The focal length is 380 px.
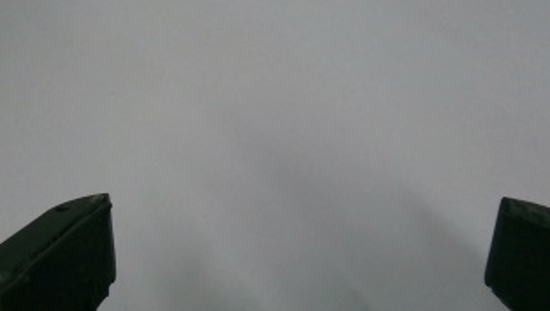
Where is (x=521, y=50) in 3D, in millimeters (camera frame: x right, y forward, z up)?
(129, 207, 55)

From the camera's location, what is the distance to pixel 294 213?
14.7 cm

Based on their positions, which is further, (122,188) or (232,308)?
(122,188)

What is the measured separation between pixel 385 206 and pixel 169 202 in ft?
0.279

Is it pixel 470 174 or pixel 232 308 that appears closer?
pixel 232 308

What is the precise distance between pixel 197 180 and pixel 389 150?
0.271 ft

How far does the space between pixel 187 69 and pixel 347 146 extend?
9.3cm

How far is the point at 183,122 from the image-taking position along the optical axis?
17.7 cm

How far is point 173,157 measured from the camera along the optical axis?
164mm

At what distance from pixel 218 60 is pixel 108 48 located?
63 millimetres

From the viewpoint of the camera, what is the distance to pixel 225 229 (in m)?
0.144

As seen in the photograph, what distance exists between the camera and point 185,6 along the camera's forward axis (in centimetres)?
23.5

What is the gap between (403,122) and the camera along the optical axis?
0.176 m

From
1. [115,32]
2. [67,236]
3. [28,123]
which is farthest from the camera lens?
[115,32]

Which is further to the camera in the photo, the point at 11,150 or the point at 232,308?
the point at 11,150

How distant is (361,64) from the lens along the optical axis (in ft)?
0.657

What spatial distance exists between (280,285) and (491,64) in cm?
15.8

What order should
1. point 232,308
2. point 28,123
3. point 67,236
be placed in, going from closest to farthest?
point 67,236 → point 232,308 → point 28,123

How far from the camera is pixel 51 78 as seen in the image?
0.196m

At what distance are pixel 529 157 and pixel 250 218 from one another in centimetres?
12.0

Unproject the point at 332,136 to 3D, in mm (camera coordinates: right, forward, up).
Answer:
(25, 171, 8)

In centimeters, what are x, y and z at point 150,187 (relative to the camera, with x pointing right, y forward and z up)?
(-5.1, 15.5, -1.3)

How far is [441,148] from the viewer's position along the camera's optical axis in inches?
6.56
